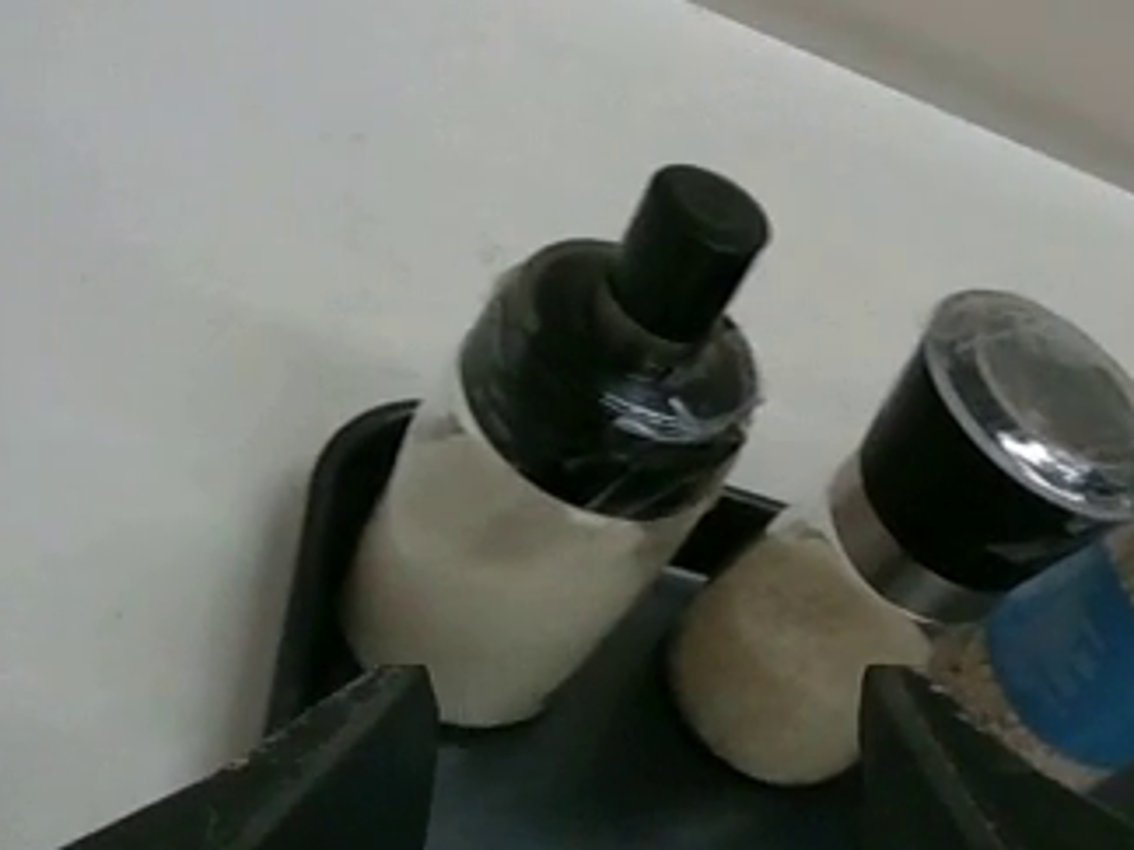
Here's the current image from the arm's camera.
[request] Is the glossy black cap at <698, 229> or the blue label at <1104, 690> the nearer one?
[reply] glossy black cap
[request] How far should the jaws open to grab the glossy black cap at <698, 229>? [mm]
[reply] 22
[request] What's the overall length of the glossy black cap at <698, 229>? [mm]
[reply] 32
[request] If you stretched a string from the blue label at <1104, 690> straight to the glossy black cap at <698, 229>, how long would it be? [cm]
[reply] 17.2
